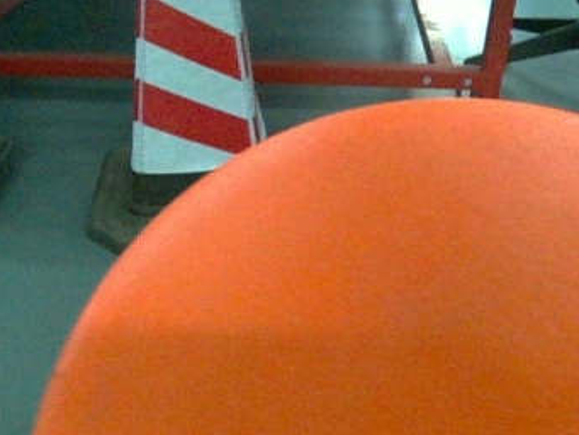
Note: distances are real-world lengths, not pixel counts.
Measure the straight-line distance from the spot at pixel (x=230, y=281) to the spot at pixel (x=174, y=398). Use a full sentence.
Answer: The actual distance between the spot at pixel (x=230, y=281) and the spot at pixel (x=174, y=398) is close to 13 millimetres.
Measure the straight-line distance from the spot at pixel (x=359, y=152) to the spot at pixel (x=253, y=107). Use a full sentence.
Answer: The actual distance between the spot at pixel (x=359, y=152) and the spot at pixel (x=253, y=107) is close to 1001 millimetres.
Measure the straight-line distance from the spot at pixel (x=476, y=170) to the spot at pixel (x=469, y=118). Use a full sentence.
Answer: The actual distance between the spot at pixel (x=476, y=170) and the spot at pixel (x=469, y=118) is close to 13 millimetres.
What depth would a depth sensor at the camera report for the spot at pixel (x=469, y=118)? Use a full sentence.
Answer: The distance from the camera to the spot at pixel (x=469, y=118) is 90 millimetres.
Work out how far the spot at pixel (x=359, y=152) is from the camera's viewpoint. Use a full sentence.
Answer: The distance between the lens and the spot at pixel (x=359, y=152) is 84 millimetres.
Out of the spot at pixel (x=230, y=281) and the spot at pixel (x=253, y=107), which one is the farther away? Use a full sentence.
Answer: Depth comparison of the spot at pixel (x=230, y=281) and the spot at pixel (x=253, y=107): the farther is the spot at pixel (x=253, y=107).
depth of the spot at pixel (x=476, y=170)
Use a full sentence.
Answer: The range from the camera to the spot at pixel (x=476, y=170) is 80 millimetres.
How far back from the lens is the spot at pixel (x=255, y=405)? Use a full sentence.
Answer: The distance between the camera and the spot at pixel (x=255, y=405) comes out to 64 millimetres.
